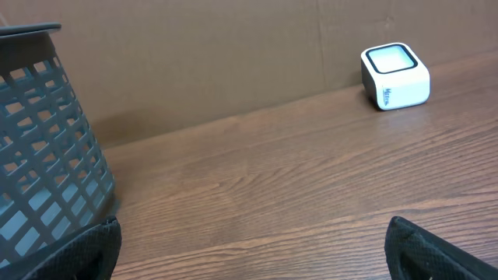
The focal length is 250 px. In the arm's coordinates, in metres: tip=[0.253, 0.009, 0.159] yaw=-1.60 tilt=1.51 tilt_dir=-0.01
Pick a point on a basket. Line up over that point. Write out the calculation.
Basket: at (47, 140)
Going straight down, the gripper lands: below the image
Gap right in the image ≈ -0.250 m
Gap up in the image ≈ 0.191 m
Image right, in the arm's axes = (cos(yaw), sin(yaw)) = (cos(-1.60), sin(-1.60)) = (-0.029, -1.000)
Image up, in the arm's axes = (-sin(yaw), cos(yaw)) = (1.000, -0.029)
Move = gap right × image right + gap up × image up = -0.250 × (-0.029, -1.000) + 0.191 × (1.000, -0.029) = (0.198, 0.244) m
Target = tip + move = (0.253, 0.009) + (0.198, 0.244) = (0.451, 0.253) m
Length of the move = √(0.198² + 0.244²) = 0.314 m
Lined up before moving (within 0.02 m)? 0.314 ≥ 0.02, so no
